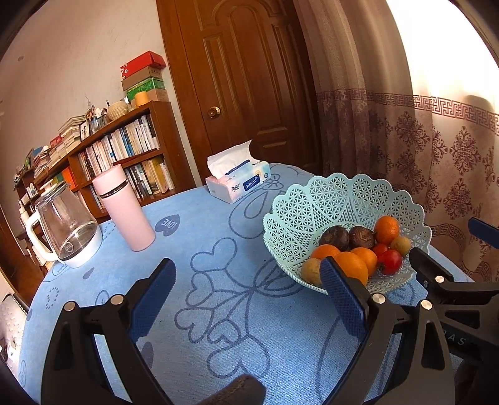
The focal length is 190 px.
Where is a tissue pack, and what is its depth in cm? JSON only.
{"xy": [246, 174], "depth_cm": 40.8}
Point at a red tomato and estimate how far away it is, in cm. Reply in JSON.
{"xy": [390, 260], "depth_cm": 15.2}
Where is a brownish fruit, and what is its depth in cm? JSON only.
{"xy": [336, 236], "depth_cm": 21.1}
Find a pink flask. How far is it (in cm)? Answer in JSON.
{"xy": [113, 187], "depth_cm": 26.4}
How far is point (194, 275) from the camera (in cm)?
24.9
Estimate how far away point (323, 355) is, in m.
0.12
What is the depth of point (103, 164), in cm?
99.6
